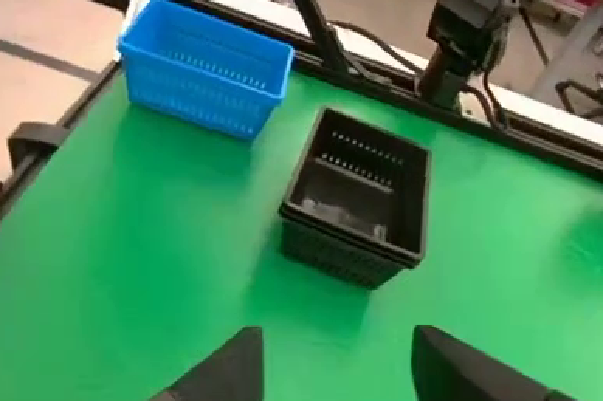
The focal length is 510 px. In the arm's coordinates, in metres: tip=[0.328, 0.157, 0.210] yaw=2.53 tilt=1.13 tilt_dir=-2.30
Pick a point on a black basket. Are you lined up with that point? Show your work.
Black basket: pixel (354, 208)
Going straight down, the gripper lands: below the picture
Offset right in the picture ~ 0.097 m
Offset up in the picture ~ 0.295 m
Picture right, in the arm's axes = (cos(yaw), sin(yaw)) = (cos(2.53), sin(2.53)) = (-0.819, 0.574)
Picture up, in the arm's axes = (-sin(yaw), cos(yaw)) = (-0.574, -0.819)
Move = offset right * picture right + offset up * picture up = 0.097 * (-0.819, 0.574) + 0.295 * (-0.574, -0.819) = (-0.249, -0.186) m
Target = tip + move = (0.328, 0.157) + (-0.249, -0.186) = (0.079, -0.029) m
Length of the move = sqrt((-0.249)**2 + (-0.186)**2) = 0.311 m
Lined up (within 0.02 m)? 0.311 >= 0.02, so no
